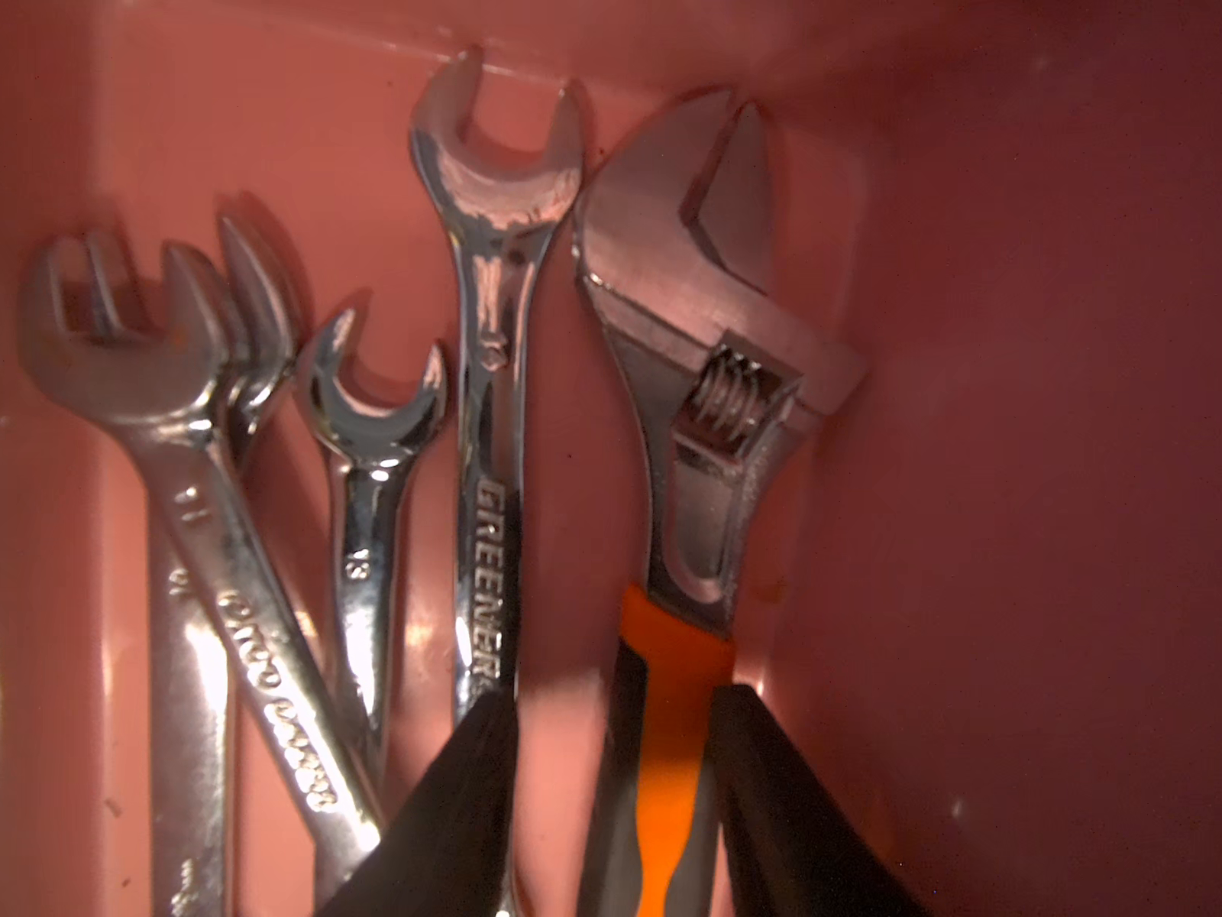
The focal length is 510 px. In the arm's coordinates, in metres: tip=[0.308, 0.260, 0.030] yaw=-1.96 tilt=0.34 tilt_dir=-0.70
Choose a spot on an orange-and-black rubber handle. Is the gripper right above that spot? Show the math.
Orange-and-black rubber handle: pixel (651, 832)
Spot straight below the gripper: (602, 730)
Offset right in the image ≈ 0.009 m
Offset up in the image ≈ -0.017 m
Image right, in the arm's axes = (cos(yaw), sin(yaw)) = (cos(-1.96), sin(-1.96)) = (-0.379, -0.925)
Image up, in the arm's axes = (-sin(yaw), cos(yaw)) = (0.925, -0.379)
Move = offset right * image right + offset up * image up = 0.009 * (-0.379, -0.925) + (-0.017) * (0.925, -0.379) = (-0.019, -0.002) m
New position = tip + move = (0.308, 0.260) + (-0.019, -0.002) = (0.289, 0.258) m
Length of the move = sqrt((-0.019)^2 + (-0.002)^2) = 0.019 m
Lined up (within 0.02 m)? 0.019 < 0.02, so yes
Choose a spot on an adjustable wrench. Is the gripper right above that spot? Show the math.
Adjustable wrench: pixel (738, 380)
Spot straight below the gripper: (602, 730)
Offset right in the image ≈ 0.026 m
Offset up in the image ≈ 0.061 m
Image right, in the arm's axes = (cos(yaw), sin(yaw)) = (cos(-1.96), sin(-1.96)) = (-0.379, -0.925)
Image up, in the arm's axes = (-sin(yaw), cos(yaw)) = (0.925, -0.379)
Move = offset right * image right + offset up * image up = 0.026 * (-0.379, -0.925) + 0.061 * (0.925, -0.379) = (0.047, -0.047) m
New position = tip + move = (0.308, 0.260) + (0.047, -0.047) = (0.355, 0.213) m
Length of the move = sqrt(0.047^2 + (-0.047)^2) = 0.066 m
Lined up (within 0.02 m)? 0.066 >= 0.02, so no
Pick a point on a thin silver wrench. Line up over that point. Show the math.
Thin silver wrench: pixel (147, 387)
Spot straight below the gripper: (602, 730)
Offset right in the image ≈ -0.071 m
Offset up in the image ≈ 0.060 m
Image right, in the arm's axes = (cos(yaw), sin(yaw)) = (cos(-1.96), sin(-1.96)) = (-0.379, -0.925)
Image up, in the arm's axes = (-sin(yaw), cos(yaw)) = (0.925, -0.379)
Move = offset right * image right + offset up * image up = -0.071 * (-0.379, -0.925) + 0.060 * (0.925, -0.379) = (0.082, 0.043) m
New position = tip + move = (0.308, 0.260) + (0.082, 0.043) = (0.390, 0.303) m
Length of the move = sqrt(0.082^2 + 0.043^2) = 0.093 m
Lined up to begin with (within 0.02 m)? 0.093 >= 0.02, so no
